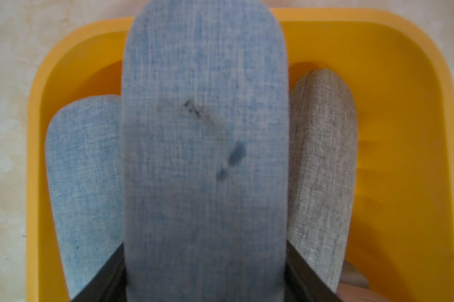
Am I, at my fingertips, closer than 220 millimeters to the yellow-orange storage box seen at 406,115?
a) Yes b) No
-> a) Yes
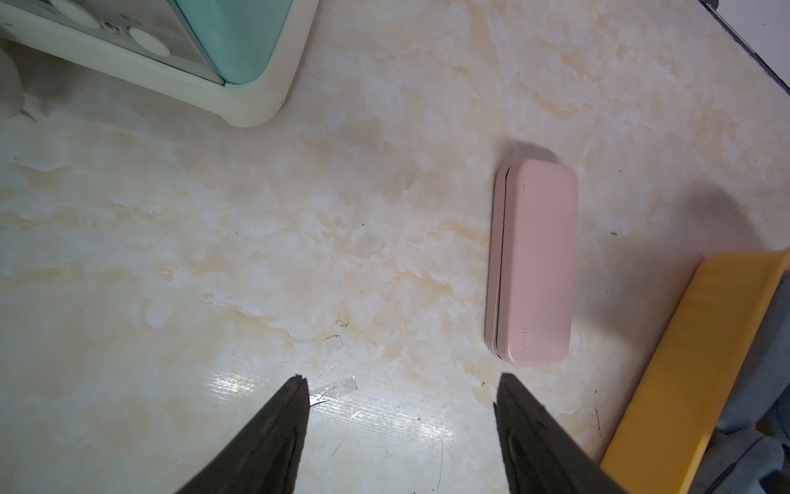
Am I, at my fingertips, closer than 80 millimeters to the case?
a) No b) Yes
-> a) No
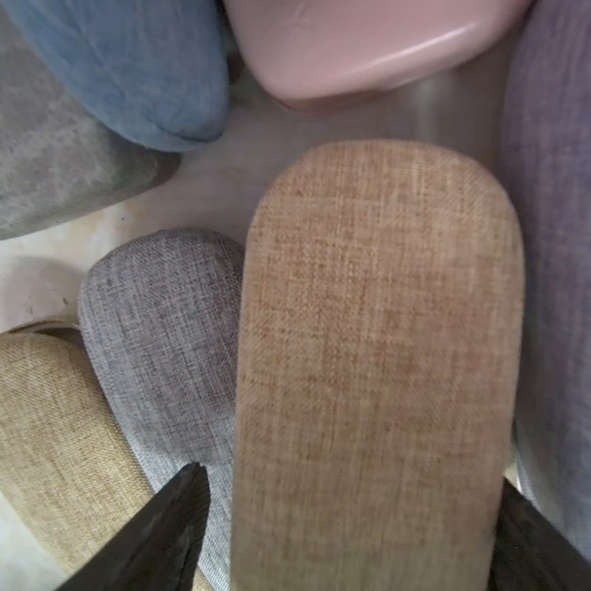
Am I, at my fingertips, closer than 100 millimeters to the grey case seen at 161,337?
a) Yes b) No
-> a) Yes
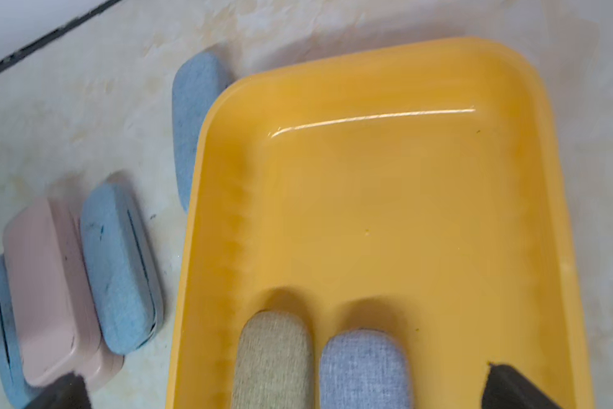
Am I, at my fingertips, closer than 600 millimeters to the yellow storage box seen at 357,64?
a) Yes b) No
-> a) Yes
